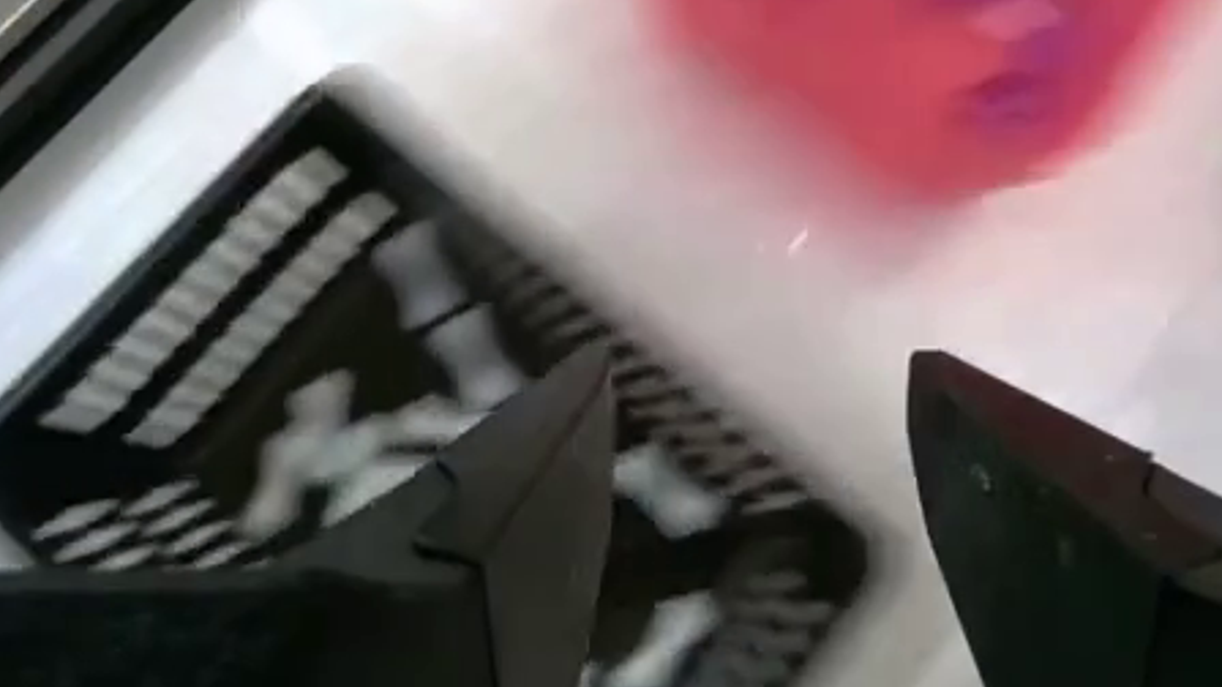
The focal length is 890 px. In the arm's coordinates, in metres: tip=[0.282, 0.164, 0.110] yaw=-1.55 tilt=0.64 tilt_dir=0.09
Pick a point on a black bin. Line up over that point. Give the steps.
Black bin: pixel (159, 363)
Where the gripper would land: (751, 442)
Gap right in the image ≈ -0.131 m
Gap up in the image ≈ 0.015 m
Image right, in the arm's axes = (cos(yaw), sin(yaw)) = (cos(-1.55), sin(-1.55)) = (0.021, -1.000)
Image up, in the arm's axes = (-sin(yaw), cos(yaw)) = (1.000, 0.021)
Move = gap right * image right + gap up * image up = -0.131 * (0.021, -1.000) + 0.015 * (1.000, 0.021) = (0.012, 0.131) m
New position = tip + move = (0.282, 0.164) + (0.012, 0.131) = (0.294, 0.295) m
Distance to move = sqrt(0.012^2 + 0.131^2) = 0.132 m
Lined up before the move (within 0.02 m)? 0.132 >= 0.02, so no
